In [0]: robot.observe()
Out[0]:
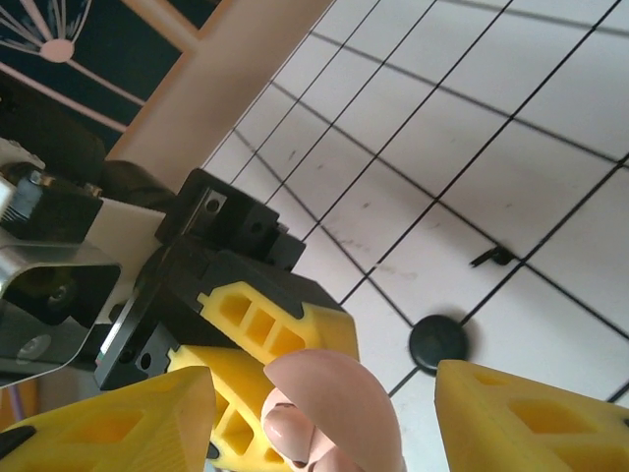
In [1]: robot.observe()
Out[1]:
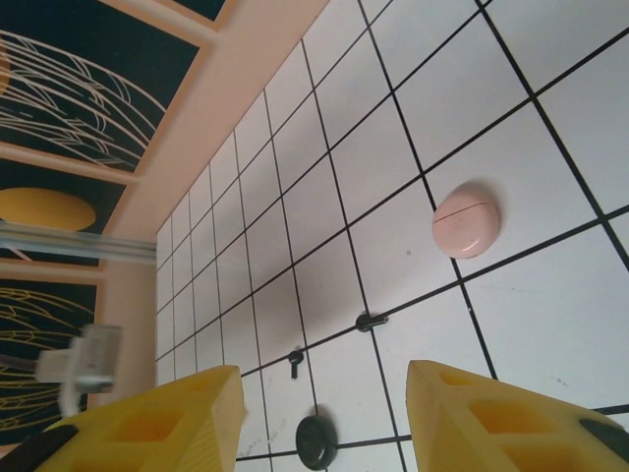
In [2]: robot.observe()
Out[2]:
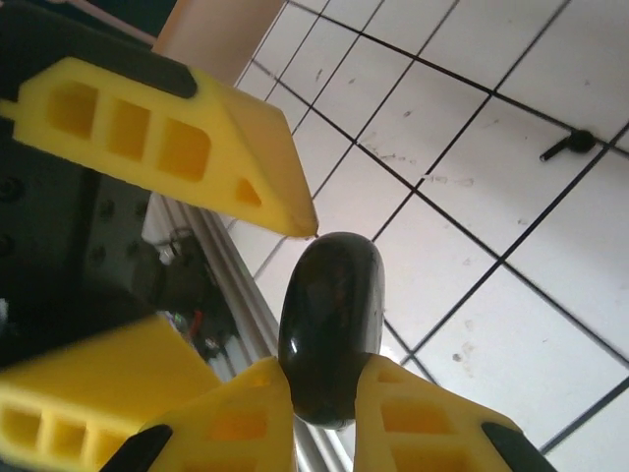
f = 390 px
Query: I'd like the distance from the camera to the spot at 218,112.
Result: Around 7.6 centimetres.
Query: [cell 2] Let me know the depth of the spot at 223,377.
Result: Around 45.9 centimetres.
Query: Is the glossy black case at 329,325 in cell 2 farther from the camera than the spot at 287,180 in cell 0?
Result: Nope.
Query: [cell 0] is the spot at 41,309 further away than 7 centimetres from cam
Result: Yep.
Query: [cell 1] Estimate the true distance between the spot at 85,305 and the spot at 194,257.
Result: Around 32.5 centimetres.
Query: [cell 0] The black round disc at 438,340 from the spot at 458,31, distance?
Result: Around 34.6 centimetres.
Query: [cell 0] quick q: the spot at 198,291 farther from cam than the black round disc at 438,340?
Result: Nope.
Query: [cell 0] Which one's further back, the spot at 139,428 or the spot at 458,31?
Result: The spot at 458,31.
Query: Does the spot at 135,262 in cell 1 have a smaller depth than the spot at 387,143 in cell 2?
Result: Nope.
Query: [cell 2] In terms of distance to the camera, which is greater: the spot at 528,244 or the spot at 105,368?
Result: The spot at 528,244.
